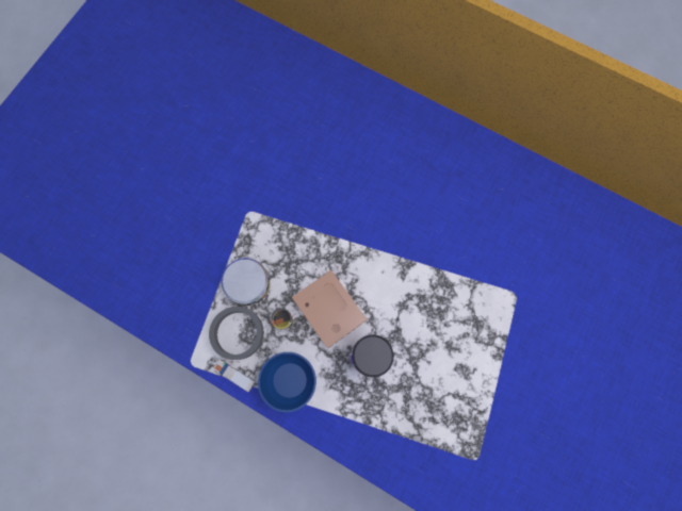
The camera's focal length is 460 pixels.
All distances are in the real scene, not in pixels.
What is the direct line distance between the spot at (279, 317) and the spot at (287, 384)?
~120 millimeters
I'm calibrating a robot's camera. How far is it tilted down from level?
~77°
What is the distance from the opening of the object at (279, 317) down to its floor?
~27 millimeters
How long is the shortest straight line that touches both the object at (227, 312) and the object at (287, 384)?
~34 millimeters
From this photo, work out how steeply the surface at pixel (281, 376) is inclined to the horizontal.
~1°
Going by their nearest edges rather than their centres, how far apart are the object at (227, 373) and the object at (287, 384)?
~21 millimeters
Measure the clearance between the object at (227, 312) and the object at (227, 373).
~7 millimeters
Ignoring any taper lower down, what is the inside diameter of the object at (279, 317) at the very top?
~31 millimeters
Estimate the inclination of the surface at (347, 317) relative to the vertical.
~90°
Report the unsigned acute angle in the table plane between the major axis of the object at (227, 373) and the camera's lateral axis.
~31°
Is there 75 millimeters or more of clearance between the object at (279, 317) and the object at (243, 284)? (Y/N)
N
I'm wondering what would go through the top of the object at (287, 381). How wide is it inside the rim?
~92 millimeters
